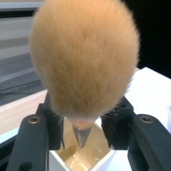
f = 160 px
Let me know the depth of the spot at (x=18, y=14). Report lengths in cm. 84.9 cm
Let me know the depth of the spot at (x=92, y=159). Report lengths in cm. 26.2 cm
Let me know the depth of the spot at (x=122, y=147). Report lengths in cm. 8.6 cm
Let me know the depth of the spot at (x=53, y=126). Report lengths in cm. 7.6 cm
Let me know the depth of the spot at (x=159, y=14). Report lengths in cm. 103.5 cm
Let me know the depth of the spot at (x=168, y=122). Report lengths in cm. 42.0 cm
